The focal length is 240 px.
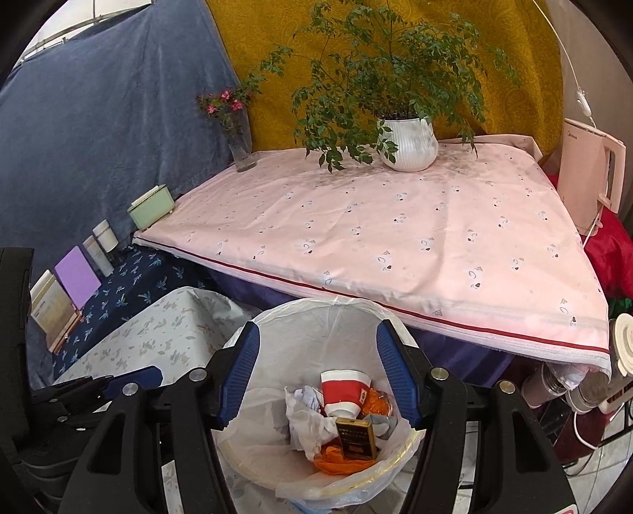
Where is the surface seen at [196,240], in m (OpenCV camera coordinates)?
(-0.286, -0.058, 0.525)

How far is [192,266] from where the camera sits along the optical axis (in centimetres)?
82.2

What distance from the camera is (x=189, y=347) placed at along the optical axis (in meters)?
0.336

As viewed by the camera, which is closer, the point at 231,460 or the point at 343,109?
the point at 231,460

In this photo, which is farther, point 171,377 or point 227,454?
point 171,377

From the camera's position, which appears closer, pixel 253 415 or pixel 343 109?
pixel 253 415

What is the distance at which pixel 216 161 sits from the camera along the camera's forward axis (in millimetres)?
1105

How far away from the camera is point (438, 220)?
1.219 ft

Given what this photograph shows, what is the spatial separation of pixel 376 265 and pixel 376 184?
0.288 m

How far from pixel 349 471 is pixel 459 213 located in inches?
17.00

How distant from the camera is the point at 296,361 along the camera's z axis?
0.387m

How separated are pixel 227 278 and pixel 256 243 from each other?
1.524 feet

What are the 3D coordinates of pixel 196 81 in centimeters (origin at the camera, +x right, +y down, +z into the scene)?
(-56.8, -86.0, 79.2)

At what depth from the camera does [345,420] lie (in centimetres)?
31.3

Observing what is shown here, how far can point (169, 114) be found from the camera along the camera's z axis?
799 mm

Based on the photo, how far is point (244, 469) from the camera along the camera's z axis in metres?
0.171

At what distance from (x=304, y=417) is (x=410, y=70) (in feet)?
2.258

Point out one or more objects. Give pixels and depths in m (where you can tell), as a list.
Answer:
- smooth pink cloth [395,237]: 0.365 m
- leafy green plant [402,72]: 0.365 m
- pale green box [152,212]: 0.786 m
- pink kettle [590,178]
- glossy black-and-gold cigarette box [355,437]: 0.302 m
